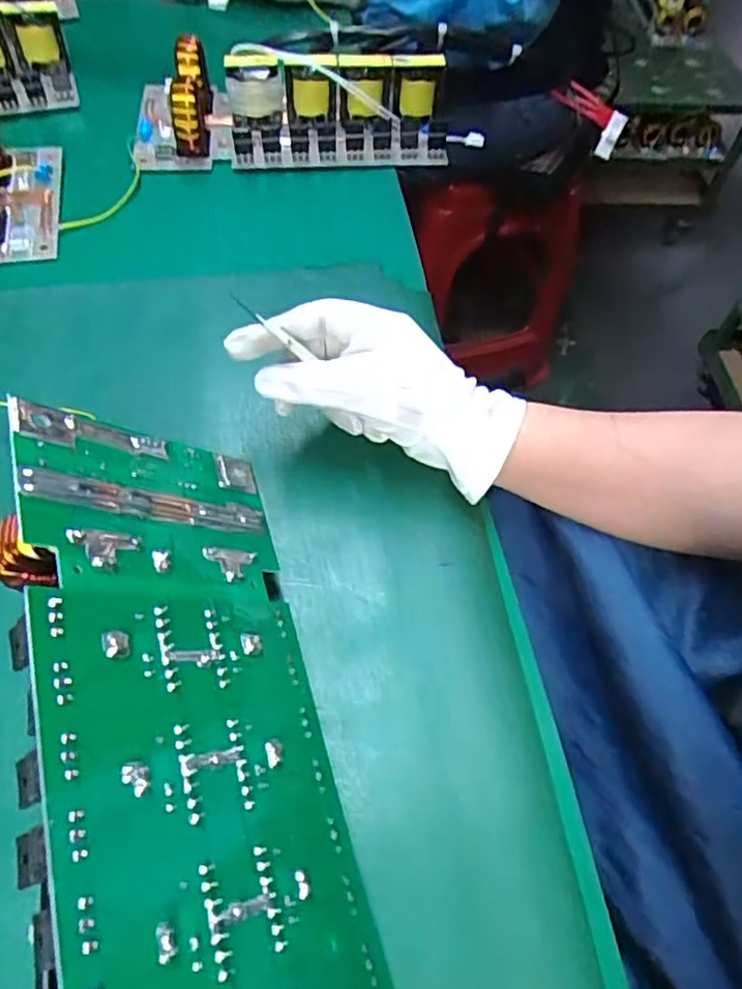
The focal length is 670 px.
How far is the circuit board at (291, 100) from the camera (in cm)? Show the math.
Opposite edges: (140, 108), (435, 104)
Physical span ≈ 25.4 cm
Apparent span = √((435 - 140)² + (108 - 104)²) = 295 px
Distance = focal length · physical span / apparent span = 670 · 25.4 / 295 = 57.7 cm
